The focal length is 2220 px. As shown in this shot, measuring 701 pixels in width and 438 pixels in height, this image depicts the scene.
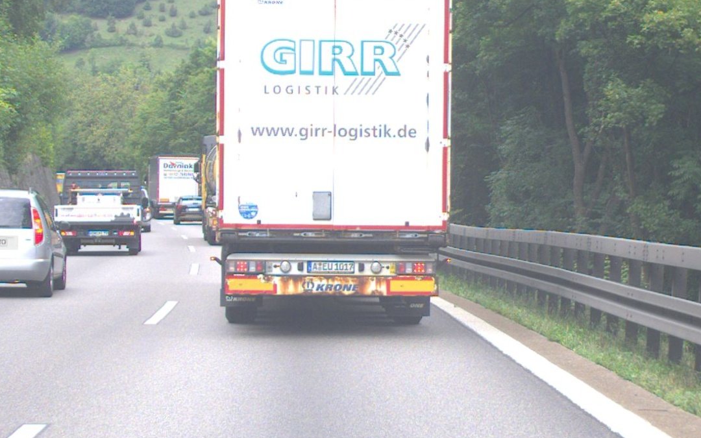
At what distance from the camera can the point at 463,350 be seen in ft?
73.2

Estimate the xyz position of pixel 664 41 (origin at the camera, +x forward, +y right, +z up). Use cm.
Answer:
(4277, 604, 340)

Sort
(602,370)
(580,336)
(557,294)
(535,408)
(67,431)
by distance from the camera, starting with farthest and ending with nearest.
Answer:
1. (557,294)
2. (580,336)
3. (602,370)
4. (535,408)
5. (67,431)

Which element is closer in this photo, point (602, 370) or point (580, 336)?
point (602, 370)

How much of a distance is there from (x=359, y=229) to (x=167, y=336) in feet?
7.66

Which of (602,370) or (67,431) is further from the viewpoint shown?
(602,370)

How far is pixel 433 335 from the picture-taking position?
24.3 meters

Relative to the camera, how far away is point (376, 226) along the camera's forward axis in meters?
23.5

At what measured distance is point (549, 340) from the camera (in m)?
23.7

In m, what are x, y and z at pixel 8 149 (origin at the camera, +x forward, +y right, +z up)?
(60.74, -9.34, 1.88)

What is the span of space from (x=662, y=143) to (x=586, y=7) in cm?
542

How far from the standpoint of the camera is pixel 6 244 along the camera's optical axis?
31733 mm

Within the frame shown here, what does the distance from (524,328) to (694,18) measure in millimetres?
17143

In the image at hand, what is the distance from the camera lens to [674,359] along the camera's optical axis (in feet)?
68.6

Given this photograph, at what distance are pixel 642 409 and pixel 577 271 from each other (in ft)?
32.3

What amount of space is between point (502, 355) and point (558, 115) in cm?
4539

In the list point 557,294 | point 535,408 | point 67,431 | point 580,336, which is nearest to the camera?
point 67,431

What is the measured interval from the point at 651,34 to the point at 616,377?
24712 mm

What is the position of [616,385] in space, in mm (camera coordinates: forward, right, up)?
(18131, 2168, -1346)

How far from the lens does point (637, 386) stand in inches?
714

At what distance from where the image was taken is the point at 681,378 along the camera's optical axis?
18254 mm

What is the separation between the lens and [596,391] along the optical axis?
17536 millimetres
